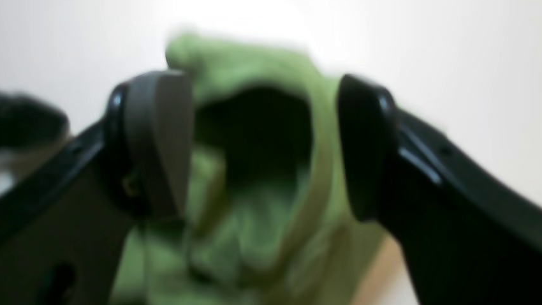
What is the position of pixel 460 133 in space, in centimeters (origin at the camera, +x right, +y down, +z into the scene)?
(14.5, -1.5, 26.9)

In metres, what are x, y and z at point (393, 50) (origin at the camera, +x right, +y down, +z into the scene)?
(0.103, -0.087, 0.292)

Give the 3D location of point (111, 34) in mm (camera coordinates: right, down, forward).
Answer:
(-137, -101, 289)

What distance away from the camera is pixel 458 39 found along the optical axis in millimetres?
296

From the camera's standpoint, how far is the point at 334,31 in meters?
0.30

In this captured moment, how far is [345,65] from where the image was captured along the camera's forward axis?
0.29 metres

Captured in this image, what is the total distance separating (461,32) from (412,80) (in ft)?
0.23

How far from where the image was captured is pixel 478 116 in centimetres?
27.4

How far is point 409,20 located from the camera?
0.990 ft

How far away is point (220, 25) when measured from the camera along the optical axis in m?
0.30

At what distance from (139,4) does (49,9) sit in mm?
79

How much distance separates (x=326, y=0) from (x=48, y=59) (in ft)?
0.80

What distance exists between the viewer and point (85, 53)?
0.28 meters

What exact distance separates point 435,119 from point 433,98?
1.9 cm

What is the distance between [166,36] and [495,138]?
0.28 meters

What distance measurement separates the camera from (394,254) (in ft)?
0.80

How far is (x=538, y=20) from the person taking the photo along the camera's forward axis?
30.4 cm
